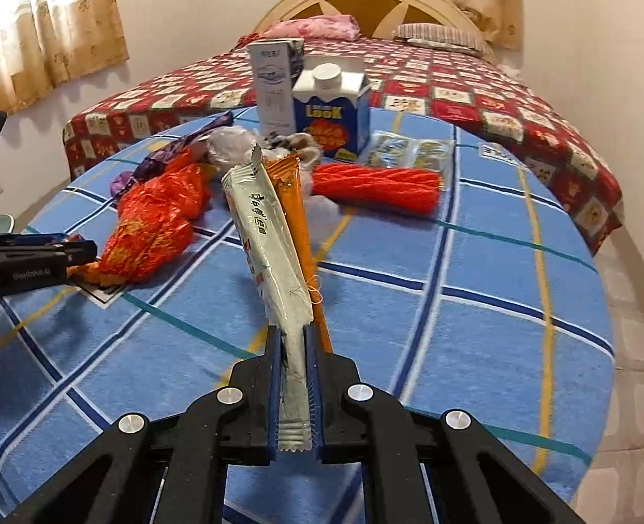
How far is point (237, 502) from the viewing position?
98mm

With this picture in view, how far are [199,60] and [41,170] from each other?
174.4cm

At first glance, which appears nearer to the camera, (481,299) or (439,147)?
(481,299)

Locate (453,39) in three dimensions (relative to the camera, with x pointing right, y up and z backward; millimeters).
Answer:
(875, 1374, -1526)

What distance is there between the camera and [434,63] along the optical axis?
3.438 feet

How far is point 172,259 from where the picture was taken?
0.22 metres

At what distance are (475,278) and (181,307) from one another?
18.9 cm

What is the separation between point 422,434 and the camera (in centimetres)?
7.0

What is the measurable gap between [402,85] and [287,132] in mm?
387

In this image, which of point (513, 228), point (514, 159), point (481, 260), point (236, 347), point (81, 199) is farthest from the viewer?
point (514, 159)

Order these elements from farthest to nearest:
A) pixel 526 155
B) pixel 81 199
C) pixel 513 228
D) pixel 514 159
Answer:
pixel 526 155 → pixel 514 159 → pixel 81 199 → pixel 513 228

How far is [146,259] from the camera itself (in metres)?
0.19

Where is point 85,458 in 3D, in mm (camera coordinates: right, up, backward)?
(-50, -44, -45)

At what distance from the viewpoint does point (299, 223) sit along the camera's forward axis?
0.15 meters

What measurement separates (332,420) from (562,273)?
0.21 metres

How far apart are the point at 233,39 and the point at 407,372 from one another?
2.96 meters

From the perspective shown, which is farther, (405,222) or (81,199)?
(81,199)

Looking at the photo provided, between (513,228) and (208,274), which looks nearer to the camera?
(208,274)

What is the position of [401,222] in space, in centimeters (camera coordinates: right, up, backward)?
(6.3, 3.1, -24.3)

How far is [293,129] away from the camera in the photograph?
350 mm

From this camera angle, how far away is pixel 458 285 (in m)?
0.19

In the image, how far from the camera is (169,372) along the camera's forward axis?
0.487 ft

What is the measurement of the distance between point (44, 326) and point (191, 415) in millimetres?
186
